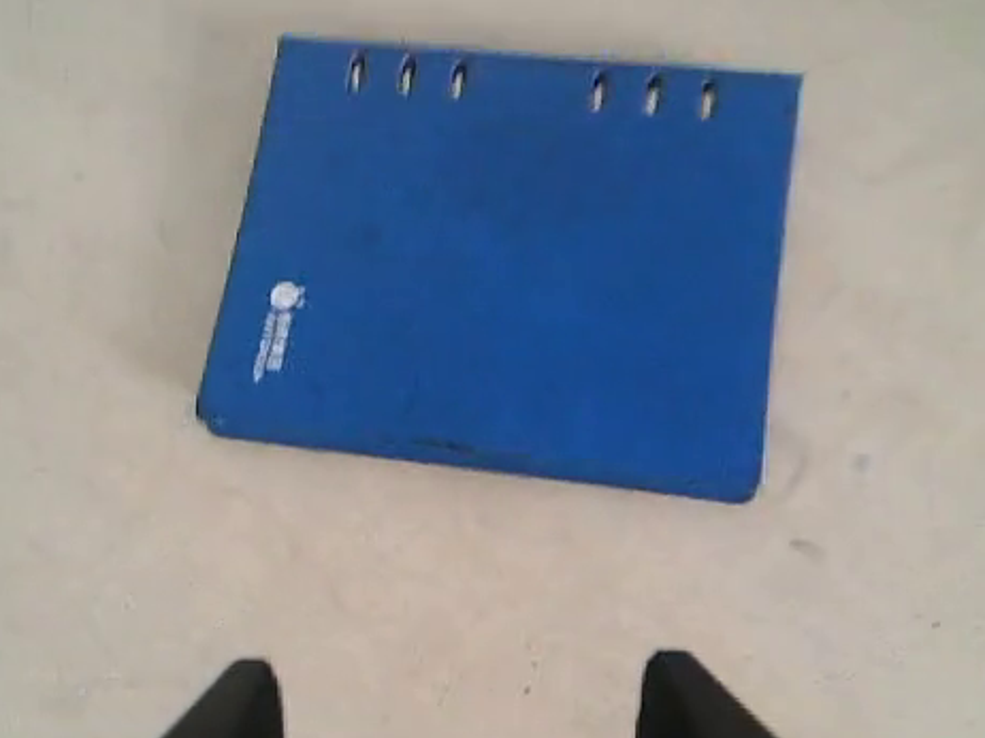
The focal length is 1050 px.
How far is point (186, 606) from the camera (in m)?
0.355
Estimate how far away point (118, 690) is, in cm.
34.8
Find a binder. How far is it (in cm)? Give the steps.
Pixel: (506, 269)
Opposite edges: (236, 237), (777, 290)
Size in the image = sqrt((777 - 236)**2 + (290 - 237)**2) = 544 px
Real size ~ 18.8 cm
Depth = focal length * real size / size in the image = 1050 * 18.8 / 544 = 36.3 cm
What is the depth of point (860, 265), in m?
0.373
